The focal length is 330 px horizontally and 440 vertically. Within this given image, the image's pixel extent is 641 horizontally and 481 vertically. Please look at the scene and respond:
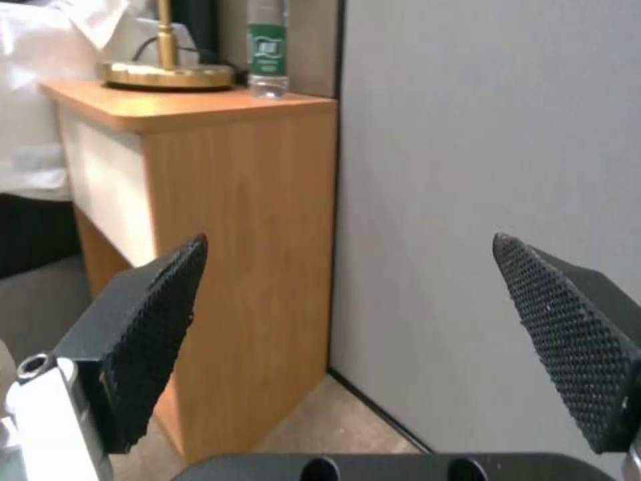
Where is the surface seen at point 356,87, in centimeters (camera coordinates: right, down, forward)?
(5.6, -17.8, 50.9)

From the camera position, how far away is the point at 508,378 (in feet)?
1.430

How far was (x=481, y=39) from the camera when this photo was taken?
1.221 ft

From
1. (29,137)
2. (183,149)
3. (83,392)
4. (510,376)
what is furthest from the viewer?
(29,137)

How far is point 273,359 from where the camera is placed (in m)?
0.553

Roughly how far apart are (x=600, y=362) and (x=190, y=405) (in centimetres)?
46.5

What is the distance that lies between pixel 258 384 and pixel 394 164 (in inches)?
13.62

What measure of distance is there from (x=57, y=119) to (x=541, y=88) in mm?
732

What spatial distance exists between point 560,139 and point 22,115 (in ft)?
2.550

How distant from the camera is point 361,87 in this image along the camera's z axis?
0.504 m

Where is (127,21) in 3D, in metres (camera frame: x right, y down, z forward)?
(-0.365, -0.308, 0.607)

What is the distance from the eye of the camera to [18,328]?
60.2 centimetres

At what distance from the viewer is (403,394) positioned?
567mm

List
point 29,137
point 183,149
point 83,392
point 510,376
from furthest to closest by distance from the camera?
point 29,137
point 510,376
point 183,149
point 83,392

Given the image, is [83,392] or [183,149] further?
[183,149]

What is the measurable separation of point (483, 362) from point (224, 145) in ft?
1.348

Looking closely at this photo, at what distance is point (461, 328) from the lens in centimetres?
46.4

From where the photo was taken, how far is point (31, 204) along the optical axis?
1.879ft

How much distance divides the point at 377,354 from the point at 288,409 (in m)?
0.189

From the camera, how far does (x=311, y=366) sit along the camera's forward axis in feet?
2.130

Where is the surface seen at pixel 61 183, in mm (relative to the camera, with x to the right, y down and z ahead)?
(-473, -76, 583)

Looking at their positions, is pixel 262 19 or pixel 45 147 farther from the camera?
pixel 45 147

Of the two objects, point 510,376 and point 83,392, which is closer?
point 83,392
